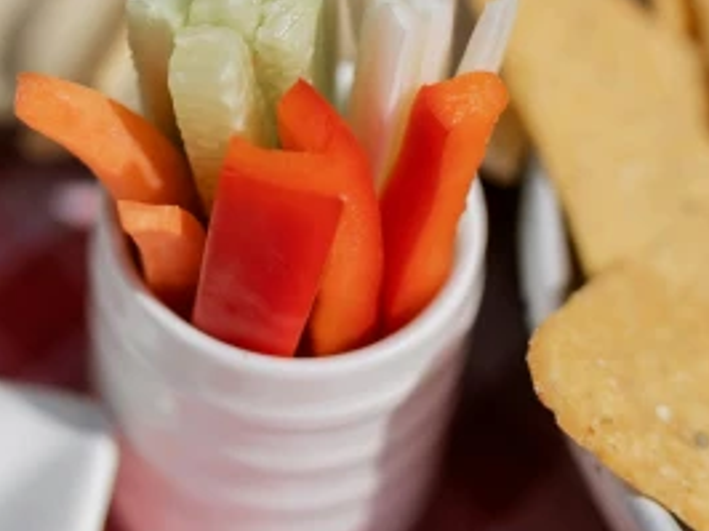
(1) Distance from the white ceramic cup located at (273,433) to the vegetable stick bundle located at (294,129)? Use centimetres. Reply in plain English.
Solution: My estimate is 4.8 cm.
(2) I'd like to know which is nearer the camera: the point at (635,92) or the vegetable stick bundle. Reply in plain English.
Solution: The vegetable stick bundle, by the look of it.
(3) How far off is the tortilla chip located at (662,161) from whoever took this picture? Use centimetres. Reply in plain English.
Solution: About 42.0 cm from the camera.
(4) Kindly provide the distance between the point at (235,236) and the tortilla chip located at (662,161). Use centimetres. Reply in plain English.
Solution: Roughly 8.8 cm in a straight line.
